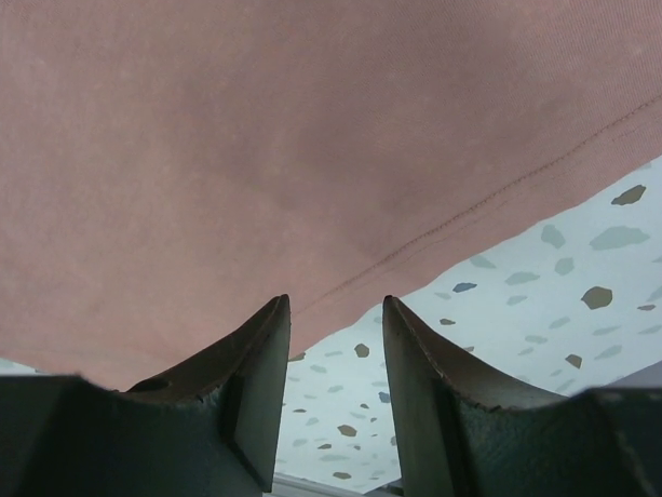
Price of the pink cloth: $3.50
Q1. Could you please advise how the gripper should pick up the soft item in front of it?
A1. Gently pinch it near its stitched edge and lift slowly.

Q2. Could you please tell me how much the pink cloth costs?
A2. It costs $3.50.

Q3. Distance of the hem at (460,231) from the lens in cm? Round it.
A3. 18cm

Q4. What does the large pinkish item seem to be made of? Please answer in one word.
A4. Fabric

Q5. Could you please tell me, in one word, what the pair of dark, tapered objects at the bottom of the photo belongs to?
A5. Gripper

